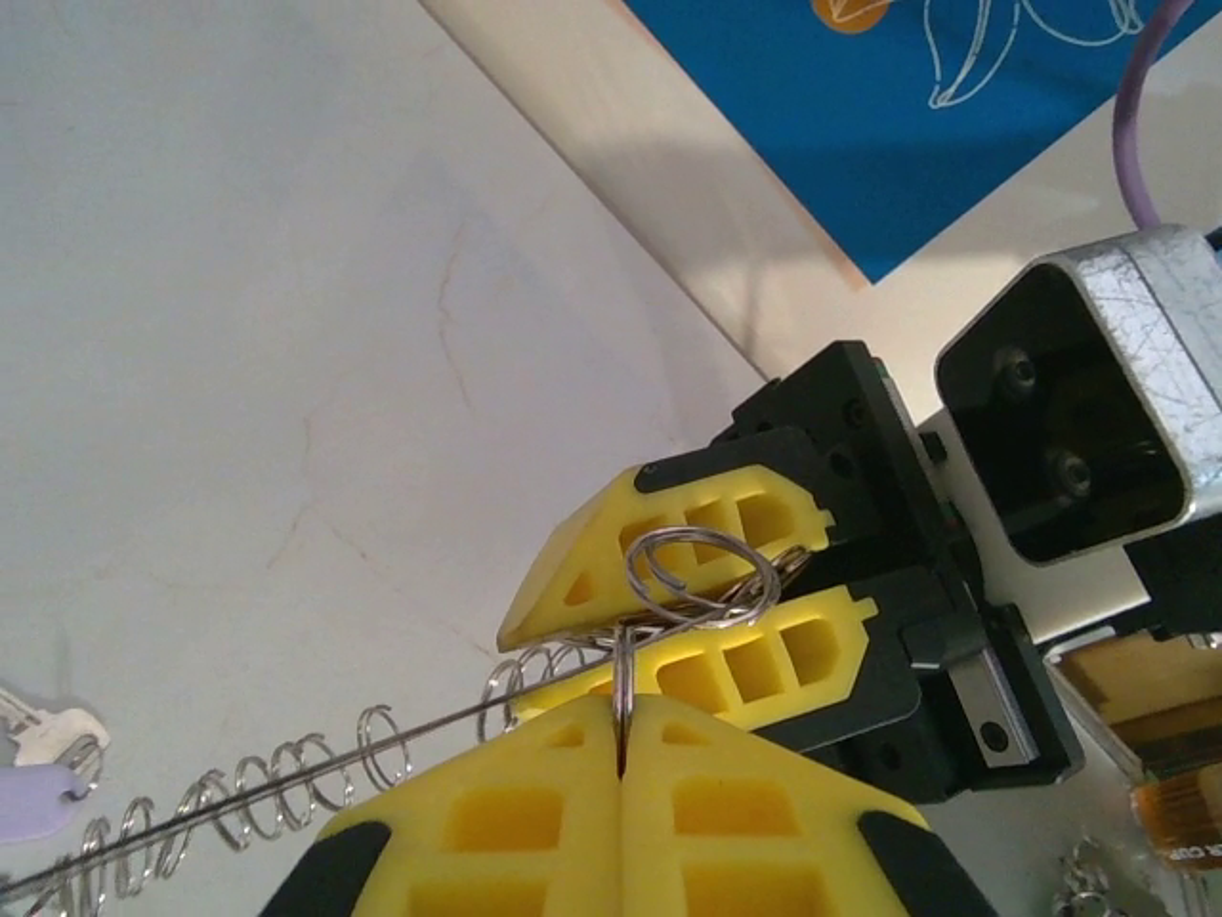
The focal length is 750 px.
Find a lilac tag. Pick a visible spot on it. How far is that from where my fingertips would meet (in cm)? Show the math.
Where the fingertips would meet: at (624, 737), depth ≈ 9.4 cm
Lilac tag: at (35, 803), depth ≈ 23.8 cm
Forward = object depth - fingertip depth = 23.8 - 9.4 = 14.4 cm
Right of the fingertips ≈ -18.6 cm
Down from the fingertips ≈ 7.6 cm
Distance = √(forward² + right² + down²) = √(14.4² + (-18.6)² + 7.6²) = 24.7 cm
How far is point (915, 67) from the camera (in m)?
0.575
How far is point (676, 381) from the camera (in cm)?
61.6
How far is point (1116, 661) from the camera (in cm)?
94.8
